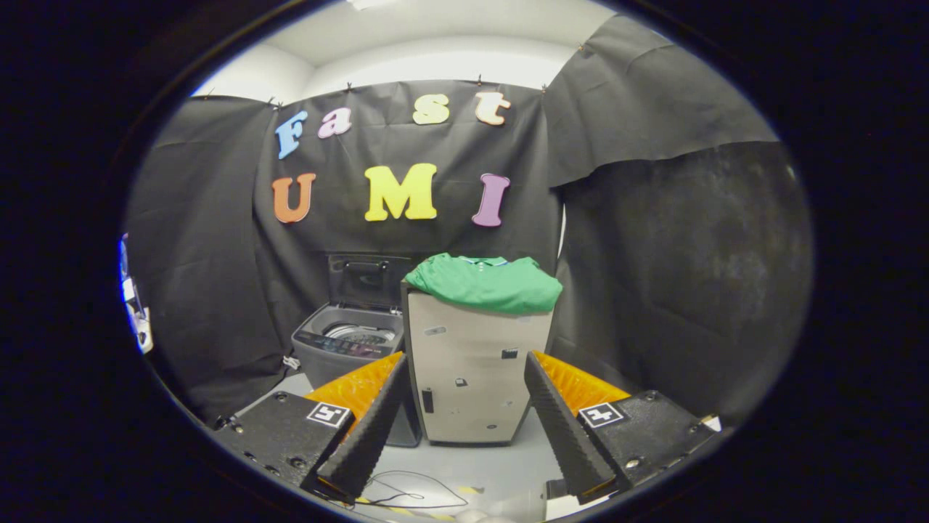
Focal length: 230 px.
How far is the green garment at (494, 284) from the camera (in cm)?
53.6
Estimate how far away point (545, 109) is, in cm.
91.7
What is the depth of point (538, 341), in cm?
54.5
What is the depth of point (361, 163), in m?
0.969
